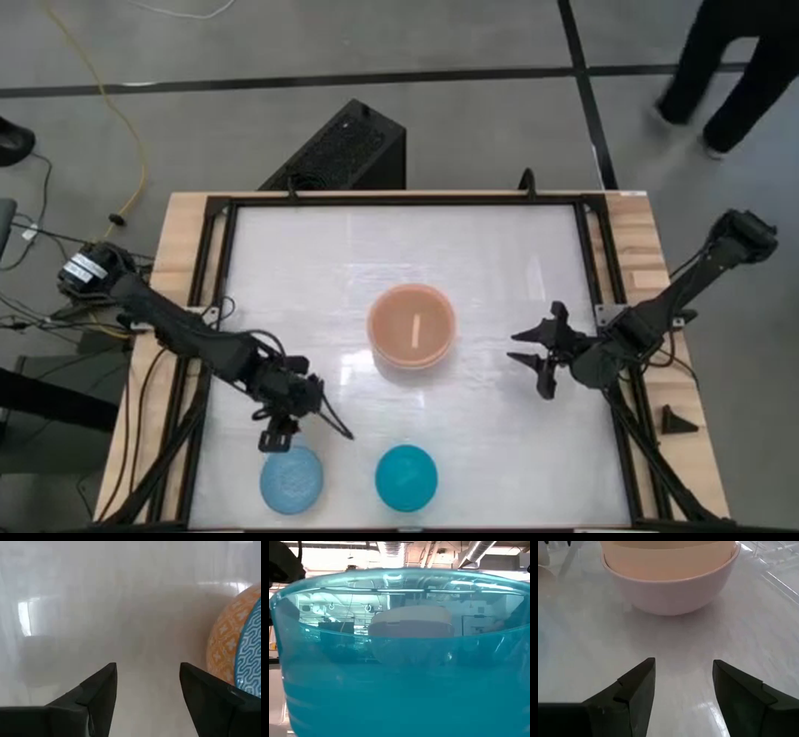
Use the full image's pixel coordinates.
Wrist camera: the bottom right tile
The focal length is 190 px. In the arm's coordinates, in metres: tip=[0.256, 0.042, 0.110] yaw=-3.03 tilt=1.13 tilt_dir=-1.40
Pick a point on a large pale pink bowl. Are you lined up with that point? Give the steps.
Large pale pink bowl: at (672, 593)
Going straight down, the gripper lands at: (690, 724)
Offset right in the picture: about -0.008 m
Offset up in the picture: about 0.116 m
Picture right, in the arm's axes = (cos(yaw), sin(yaw)) = (cos(-3.03), sin(-3.03)) = (-0.994, -0.111)
Picture up, in the arm's axes = (-sin(yaw), cos(yaw)) = (0.111, -0.994)
Move = offset right * picture right + offset up * picture up = -0.008 * (-0.994, -0.111) + 0.116 * (0.111, -0.994) = (0.021, -0.114) m
New position = tip + move = (0.256, 0.042) + (0.021, -0.114) = (0.277, -0.072) m
Distance to move = sqrt(0.021^2 + (-0.114)^2) = 0.116 m
Lined up (within 0.02 m)? 0.116 >= 0.02, so no
